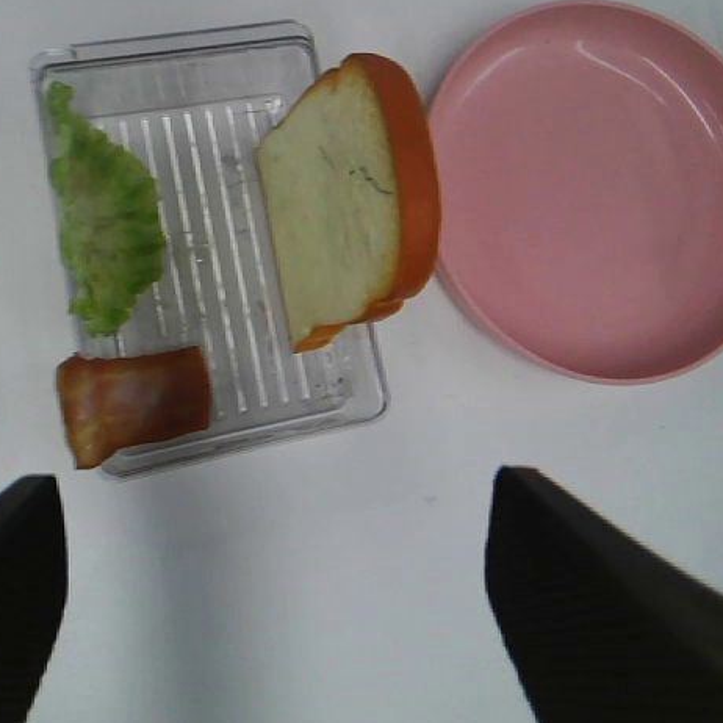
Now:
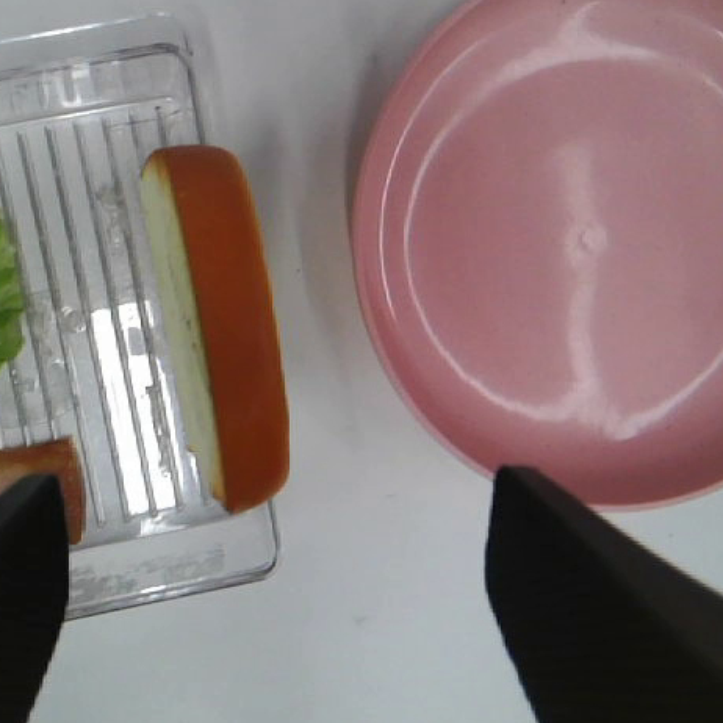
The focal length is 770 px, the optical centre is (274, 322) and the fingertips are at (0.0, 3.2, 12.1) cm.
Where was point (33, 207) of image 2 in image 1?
[178, 169]
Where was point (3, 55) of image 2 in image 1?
[173, 48]
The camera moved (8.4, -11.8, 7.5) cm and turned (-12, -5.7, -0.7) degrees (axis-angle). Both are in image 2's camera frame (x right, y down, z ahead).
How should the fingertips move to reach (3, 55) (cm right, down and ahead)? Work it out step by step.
Same point in image 1: (173, 48)
Lens distortion: small
Without the rotation = (173, 48) rotated by (12, 5.7, 0.7) degrees = (249, -149)
Shift in x = 249 - 3 = 246 px
Pixels from centre = 249 - 274 = -25 px
Depth = (focal length * move right - pixels from centre * move ahead) / shift = (770 * 8.4 - (-25) * 7.5) / 246 = (6468 - (-187.5)) / 246 = 6655.5 / 246 = 27.1 cm
Right of the camera ≈ -9.4 cm
Down from the camera ≈ -9.3 cm
From the fingertips = (right, down, depth) - fingertips = (-9.4, -9.3, 27.1) - (0.0, 3.2, 12.1) = (-9.4, -12.5, 15.0) cm
Would the fingertips close on that exact spot? no
